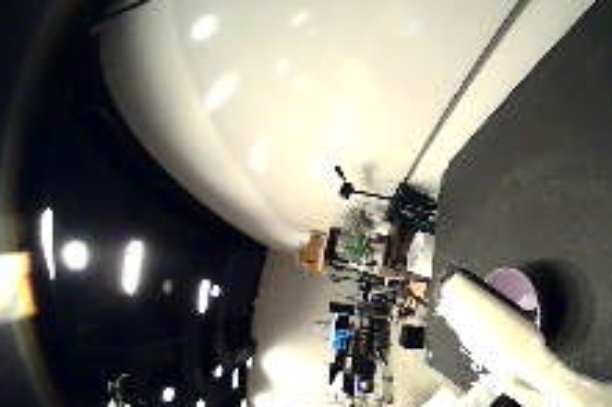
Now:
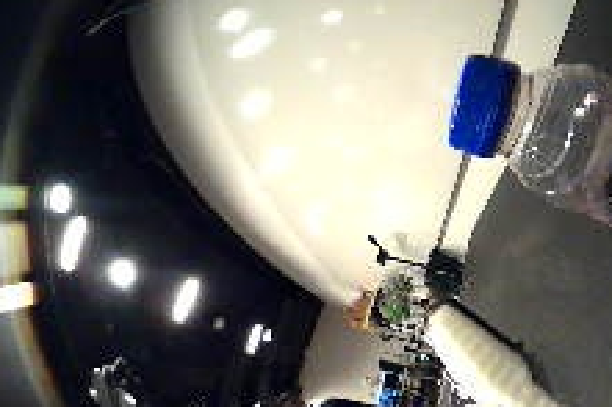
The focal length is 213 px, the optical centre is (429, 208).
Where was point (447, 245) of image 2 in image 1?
[417, 177]
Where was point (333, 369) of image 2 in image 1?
[287, 318]
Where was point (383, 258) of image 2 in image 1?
[348, 192]
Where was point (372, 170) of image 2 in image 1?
[352, 89]
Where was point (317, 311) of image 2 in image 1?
[261, 257]
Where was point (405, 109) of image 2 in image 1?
[413, 24]
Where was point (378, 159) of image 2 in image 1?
[363, 76]
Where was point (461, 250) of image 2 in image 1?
[432, 183]
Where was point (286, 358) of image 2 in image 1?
[237, 312]
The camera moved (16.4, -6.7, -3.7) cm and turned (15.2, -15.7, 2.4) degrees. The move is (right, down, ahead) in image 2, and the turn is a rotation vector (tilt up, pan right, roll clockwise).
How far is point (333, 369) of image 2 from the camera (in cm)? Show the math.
Match in image 1: (287, 318)
Lens distortion: too large to triangulate
Depth: about 482.1 cm
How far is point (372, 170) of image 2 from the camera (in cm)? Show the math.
Match in image 1: (352, 89)
Lens distortion: too large to triangulate
Depth: about 92.1 cm
